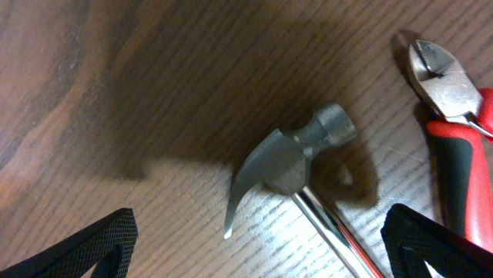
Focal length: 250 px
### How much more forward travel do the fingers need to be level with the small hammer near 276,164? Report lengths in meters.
approximately 0.011 meters

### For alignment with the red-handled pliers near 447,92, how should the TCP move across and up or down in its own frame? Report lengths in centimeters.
right by 6.9 centimeters, up by 5.0 centimeters

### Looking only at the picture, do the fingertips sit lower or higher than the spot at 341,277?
higher

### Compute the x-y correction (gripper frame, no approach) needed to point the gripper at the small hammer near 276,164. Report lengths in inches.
right by 0.5 inches, up by 0.9 inches

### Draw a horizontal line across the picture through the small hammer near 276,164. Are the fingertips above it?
no

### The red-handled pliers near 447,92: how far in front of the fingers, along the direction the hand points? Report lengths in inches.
approximately 0.4 inches

